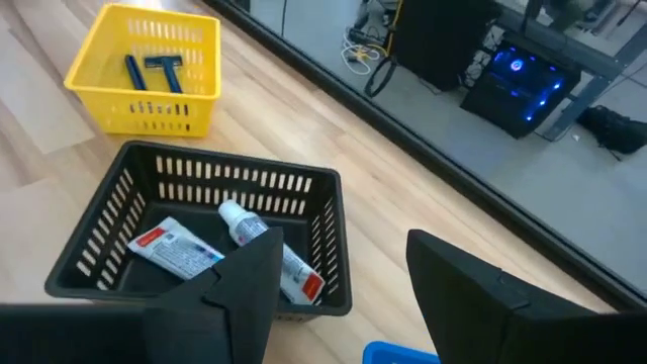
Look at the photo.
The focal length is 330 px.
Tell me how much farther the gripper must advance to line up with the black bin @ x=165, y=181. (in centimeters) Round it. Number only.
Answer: 13
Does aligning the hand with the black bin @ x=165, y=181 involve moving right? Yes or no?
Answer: no
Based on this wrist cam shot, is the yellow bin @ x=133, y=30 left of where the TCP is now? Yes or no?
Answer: yes
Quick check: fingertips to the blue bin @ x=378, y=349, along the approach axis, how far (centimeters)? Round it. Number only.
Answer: 3
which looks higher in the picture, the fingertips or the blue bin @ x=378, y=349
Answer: the fingertips
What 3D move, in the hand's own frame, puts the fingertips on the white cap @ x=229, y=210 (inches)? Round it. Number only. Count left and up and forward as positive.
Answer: (3, -2, 5)
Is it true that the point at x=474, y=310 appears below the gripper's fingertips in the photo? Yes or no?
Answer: yes
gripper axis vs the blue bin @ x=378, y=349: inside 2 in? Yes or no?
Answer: no
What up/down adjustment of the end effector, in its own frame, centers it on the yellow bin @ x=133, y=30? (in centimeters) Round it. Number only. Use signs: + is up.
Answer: 9
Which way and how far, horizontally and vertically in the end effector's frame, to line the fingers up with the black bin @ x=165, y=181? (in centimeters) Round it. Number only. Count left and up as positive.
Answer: (13, -3)
